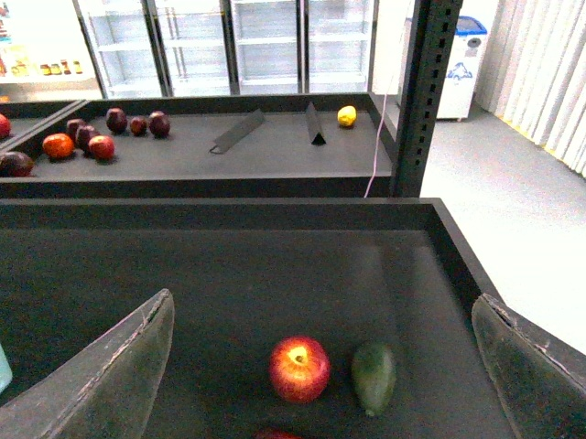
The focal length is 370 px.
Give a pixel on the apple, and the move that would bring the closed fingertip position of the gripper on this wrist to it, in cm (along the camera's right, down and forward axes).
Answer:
(300, 369), offset (0.1, 16.1, 35.5)

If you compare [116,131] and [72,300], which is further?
[116,131]

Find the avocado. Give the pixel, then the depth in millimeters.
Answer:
(374,377), 467 millimeters

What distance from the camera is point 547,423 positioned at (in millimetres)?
74

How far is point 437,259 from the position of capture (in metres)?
0.722

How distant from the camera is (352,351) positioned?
0.540 metres

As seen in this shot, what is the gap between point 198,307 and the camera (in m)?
0.628

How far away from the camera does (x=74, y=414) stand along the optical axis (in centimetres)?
6.1

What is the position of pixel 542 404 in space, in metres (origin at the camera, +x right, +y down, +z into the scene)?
(0.052, 0.038, 0.075)

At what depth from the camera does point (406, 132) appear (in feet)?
2.402

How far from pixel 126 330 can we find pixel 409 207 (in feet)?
2.464

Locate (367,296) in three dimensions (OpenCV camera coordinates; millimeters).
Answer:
(131, 128, 641)

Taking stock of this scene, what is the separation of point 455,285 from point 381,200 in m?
0.233

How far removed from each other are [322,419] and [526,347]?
436 mm

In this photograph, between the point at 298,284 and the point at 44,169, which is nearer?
the point at 298,284

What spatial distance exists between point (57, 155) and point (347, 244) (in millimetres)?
989

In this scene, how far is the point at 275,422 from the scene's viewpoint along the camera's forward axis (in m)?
0.454

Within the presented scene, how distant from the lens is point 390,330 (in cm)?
57.5

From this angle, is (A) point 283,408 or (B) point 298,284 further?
(B) point 298,284
